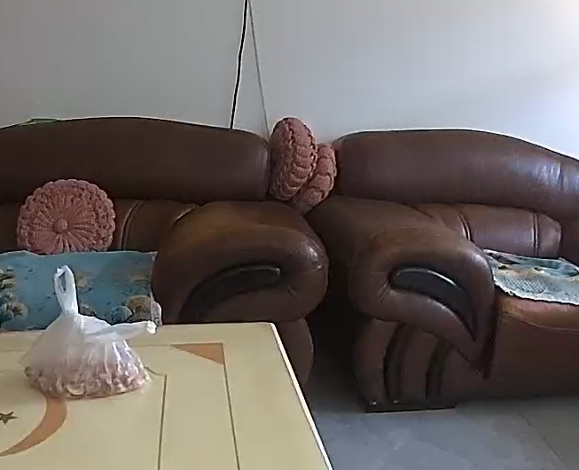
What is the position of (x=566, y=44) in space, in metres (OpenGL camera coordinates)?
(1.415, 1.064, -2.474)

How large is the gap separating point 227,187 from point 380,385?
93.9 centimetres

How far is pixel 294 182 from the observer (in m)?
2.13

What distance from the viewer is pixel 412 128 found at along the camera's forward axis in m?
2.43

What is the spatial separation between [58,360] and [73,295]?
0.11 m

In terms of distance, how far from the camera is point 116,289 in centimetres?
150.5

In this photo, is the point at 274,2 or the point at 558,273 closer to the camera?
the point at 558,273

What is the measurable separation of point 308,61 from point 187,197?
2.697 feet

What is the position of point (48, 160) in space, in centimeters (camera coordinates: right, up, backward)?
(-92.1, 32.3, -197.0)

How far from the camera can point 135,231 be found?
1.94 metres

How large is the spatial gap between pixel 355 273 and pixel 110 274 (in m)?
0.74

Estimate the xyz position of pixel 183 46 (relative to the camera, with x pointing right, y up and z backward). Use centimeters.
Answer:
(-43.8, 83.3, -224.2)

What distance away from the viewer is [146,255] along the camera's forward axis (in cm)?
180.3

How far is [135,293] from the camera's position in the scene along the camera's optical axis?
1.50 meters

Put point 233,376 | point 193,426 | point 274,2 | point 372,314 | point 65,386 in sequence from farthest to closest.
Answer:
point 274,2 → point 372,314 → point 233,376 → point 65,386 → point 193,426

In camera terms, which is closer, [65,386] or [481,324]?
[65,386]

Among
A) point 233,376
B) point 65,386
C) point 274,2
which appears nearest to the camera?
point 65,386

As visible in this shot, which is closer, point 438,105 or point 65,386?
point 65,386

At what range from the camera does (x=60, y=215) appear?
1835 millimetres

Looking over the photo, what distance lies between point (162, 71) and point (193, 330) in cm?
150.8

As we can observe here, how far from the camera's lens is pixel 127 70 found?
2.22 m

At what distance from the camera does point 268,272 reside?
1514mm

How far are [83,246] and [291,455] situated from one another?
139.7 cm
